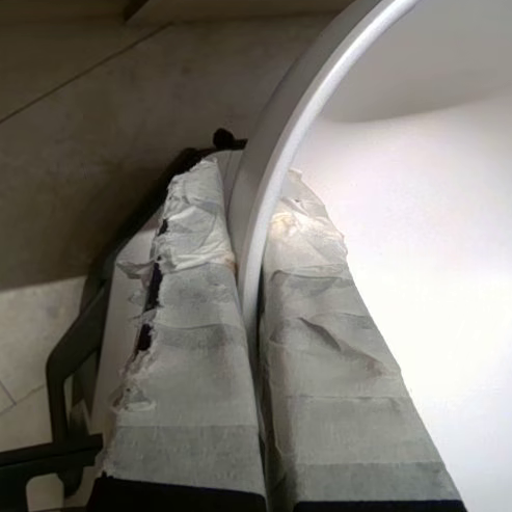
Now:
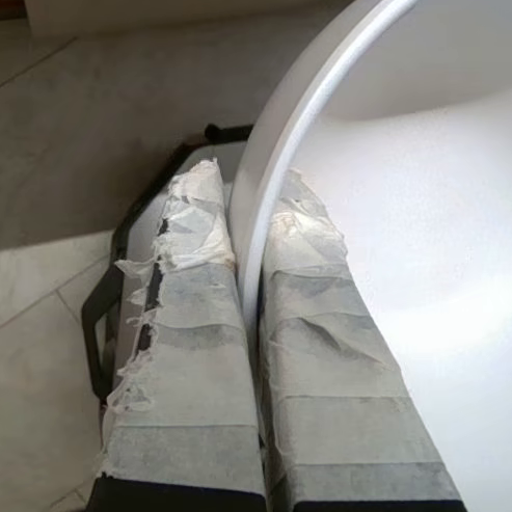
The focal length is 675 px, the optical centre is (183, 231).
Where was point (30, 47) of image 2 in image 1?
[113, 32]
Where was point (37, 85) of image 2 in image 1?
[117, 80]
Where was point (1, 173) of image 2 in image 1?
[69, 185]
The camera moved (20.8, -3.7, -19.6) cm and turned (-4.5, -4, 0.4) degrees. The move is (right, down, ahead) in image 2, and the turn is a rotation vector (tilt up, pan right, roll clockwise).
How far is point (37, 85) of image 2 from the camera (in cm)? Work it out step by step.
In image 1: (117, 80)
Lens distortion: small
With the camera's turn undone = (117, 80) rotated by (4.5, 4, -0.4) degrees = (162, 24)
Disparity in x = 162 − 37 = 125 px
Pixels from centre = 162 − 183 = -21 px
Depth = (focal length × move right − pixels from centre × move ahead) / disparity = (675 × 20.8 − (-21) × (-19.6)) / 125 = (14040 − 411.6) / 125 = 13628.4 / 125 = 109.0 cm
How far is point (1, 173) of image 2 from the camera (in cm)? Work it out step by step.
In image 1: (69, 185)
Lens distortion: small
With the camera's turn undone = (69, 185) rotated by (4.5, 4, -0.4) degrees = (116, 133)
Disparity in x = 116 − 1 = 115 px
Pixels from centre = 116 − 183 = -67 px
Depth = (focal length × move right − pixels from centre × move ahead) / disparity = (675 × 20.8 − (-67) × (-19.6)) / 115 = (14040 − 1313.2) / 115 = 12726.8 / 115 = 110.7 cm
